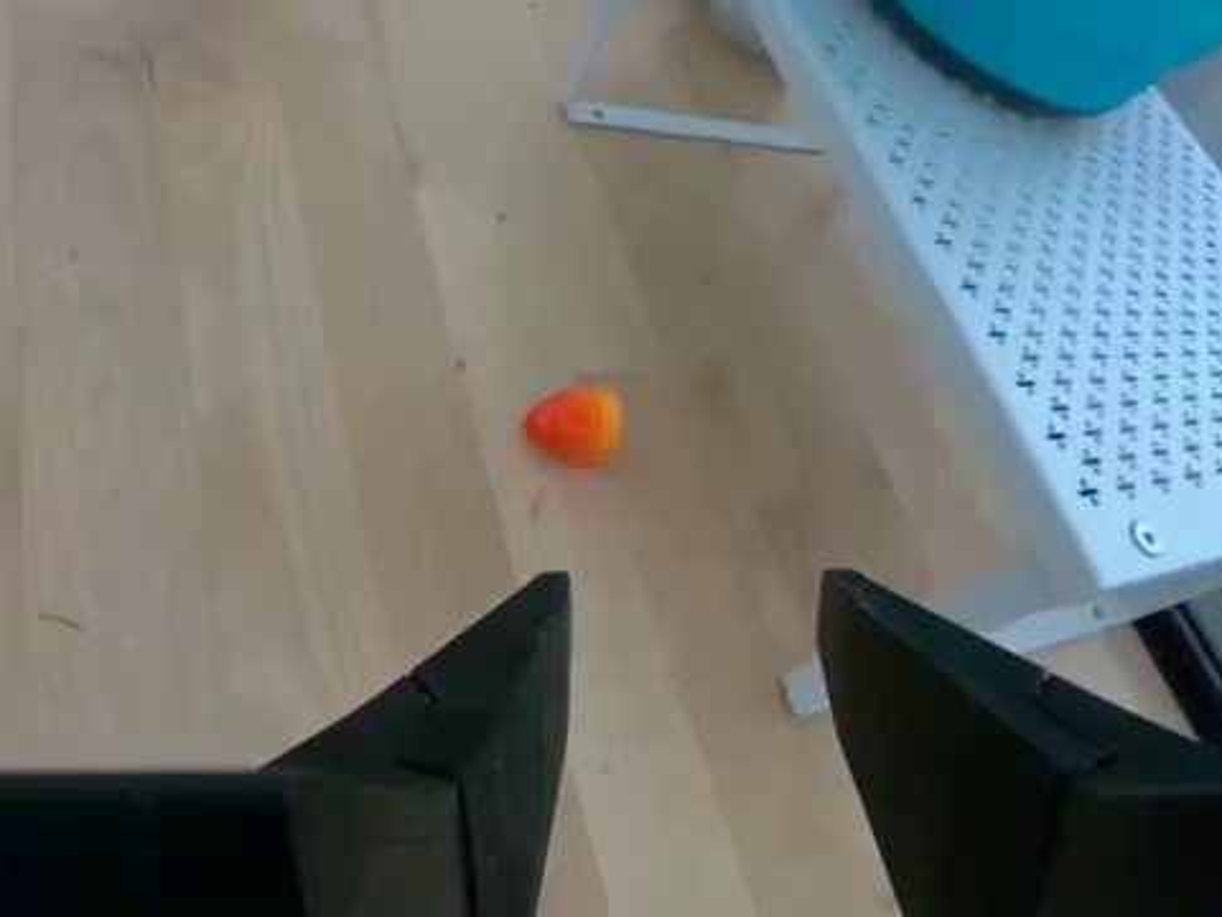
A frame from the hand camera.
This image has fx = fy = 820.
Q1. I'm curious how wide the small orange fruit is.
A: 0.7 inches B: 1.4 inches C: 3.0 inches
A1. B: 1.4 inches

